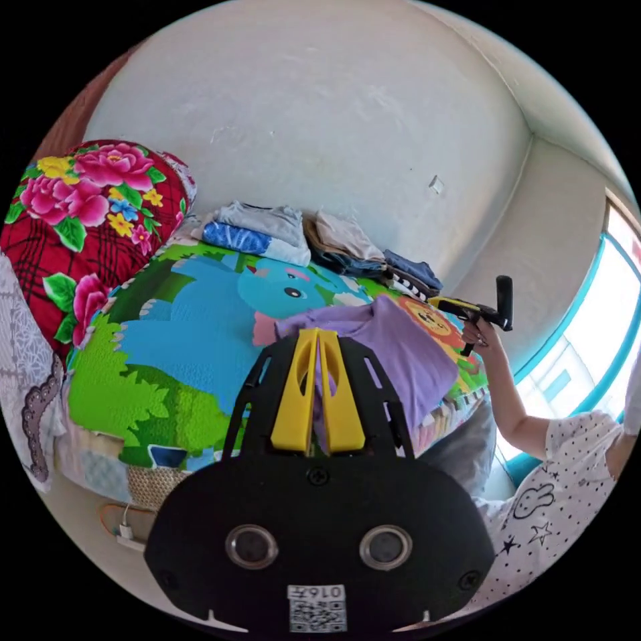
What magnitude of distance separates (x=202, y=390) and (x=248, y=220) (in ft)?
2.40

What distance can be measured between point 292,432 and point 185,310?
417 millimetres

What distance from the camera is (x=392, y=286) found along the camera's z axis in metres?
1.08

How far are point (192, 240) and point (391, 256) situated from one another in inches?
46.56

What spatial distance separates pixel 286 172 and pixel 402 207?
0.90m

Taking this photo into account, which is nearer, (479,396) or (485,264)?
(479,396)

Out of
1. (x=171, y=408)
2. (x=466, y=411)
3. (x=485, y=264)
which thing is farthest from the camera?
(x=485, y=264)

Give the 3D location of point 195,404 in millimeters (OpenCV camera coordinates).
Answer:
(-190, 125, 232)

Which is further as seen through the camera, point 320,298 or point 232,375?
point 320,298

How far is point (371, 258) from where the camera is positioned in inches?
37.92

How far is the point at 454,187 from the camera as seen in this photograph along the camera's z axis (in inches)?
46.12

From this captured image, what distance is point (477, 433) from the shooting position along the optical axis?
50.9 centimetres

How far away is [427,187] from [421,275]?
79.5cm

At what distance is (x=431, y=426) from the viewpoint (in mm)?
412

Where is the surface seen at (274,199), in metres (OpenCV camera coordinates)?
(-0.281, -0.738, 0.998)

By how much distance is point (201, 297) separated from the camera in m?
0.41

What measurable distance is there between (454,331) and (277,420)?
121.2cm

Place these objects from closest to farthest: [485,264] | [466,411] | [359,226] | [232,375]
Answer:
[232,375], [466,411], [359,226], [485,264]

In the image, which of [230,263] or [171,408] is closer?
[171,408]

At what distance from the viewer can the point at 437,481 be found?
3.8 cm

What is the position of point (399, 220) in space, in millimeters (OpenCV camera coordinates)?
(624, -803, 1307)

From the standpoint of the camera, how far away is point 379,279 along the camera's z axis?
1.14m

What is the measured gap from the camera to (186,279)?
43.8 centimetres
